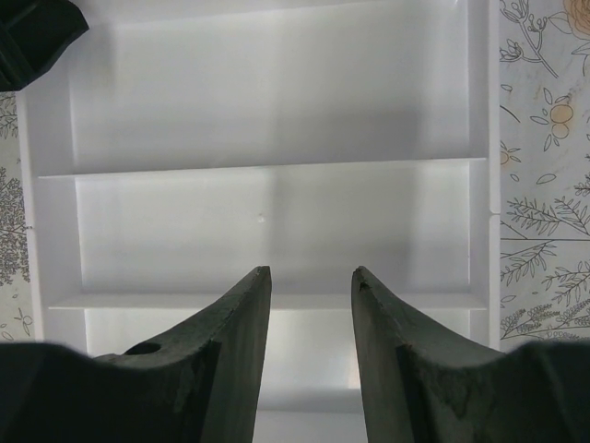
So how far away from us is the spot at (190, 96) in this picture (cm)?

26.0 centimeters from the camera.

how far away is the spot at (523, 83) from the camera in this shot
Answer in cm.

About 23.1 centimeters.

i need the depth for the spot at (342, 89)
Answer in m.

Roughly 0.245 meters from the viewpoint.

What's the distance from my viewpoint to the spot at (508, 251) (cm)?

Roughly 23.7 centimeters.

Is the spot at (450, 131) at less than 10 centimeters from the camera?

Nope

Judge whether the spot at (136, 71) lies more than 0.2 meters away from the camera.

Yep

